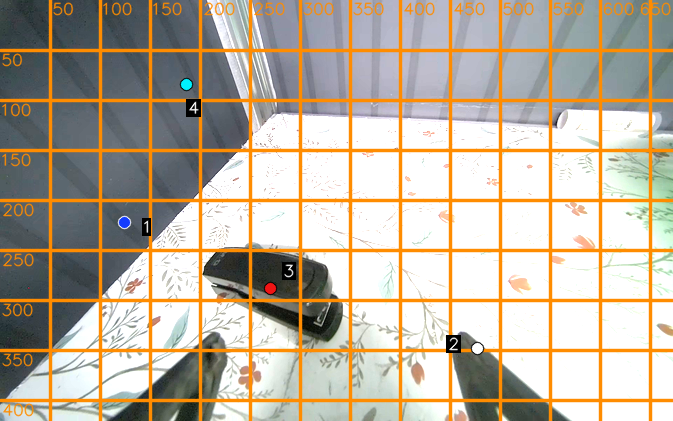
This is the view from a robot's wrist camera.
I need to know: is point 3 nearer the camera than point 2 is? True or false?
false
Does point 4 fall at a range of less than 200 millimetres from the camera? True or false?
false
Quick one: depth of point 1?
around 240 millimetres
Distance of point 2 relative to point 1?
around 310 millimetres
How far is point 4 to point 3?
around 282 millimetres
